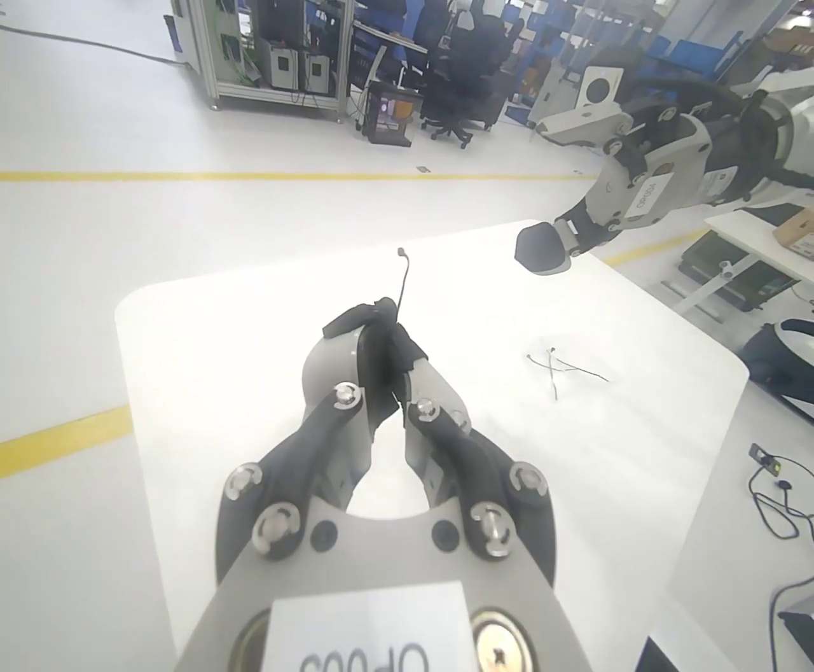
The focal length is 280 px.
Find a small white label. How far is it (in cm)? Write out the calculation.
Location: (408, 629)
Opposite edges: (269, 627), (470, 627)
Apparent size = 470 - 269 = 201 px
Actual size: about 3.4 cm
Depth = focal length * actual size / apparent size = 280 * 3.4 / 201 = 4.7 cm
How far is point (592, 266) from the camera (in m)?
0.735
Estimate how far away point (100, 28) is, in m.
2.857
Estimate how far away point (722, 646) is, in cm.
86.0
